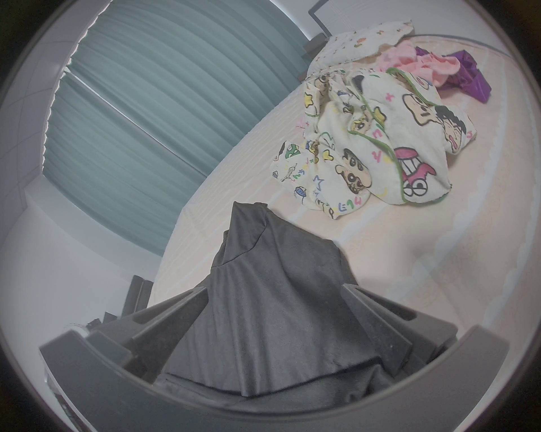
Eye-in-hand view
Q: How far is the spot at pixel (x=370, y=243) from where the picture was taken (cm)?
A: 12.5cm
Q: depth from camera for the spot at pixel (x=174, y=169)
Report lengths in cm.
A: 132.3cm
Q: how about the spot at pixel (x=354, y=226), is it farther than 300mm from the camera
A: no
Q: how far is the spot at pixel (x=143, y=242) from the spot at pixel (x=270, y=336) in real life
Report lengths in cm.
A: 255.5cm
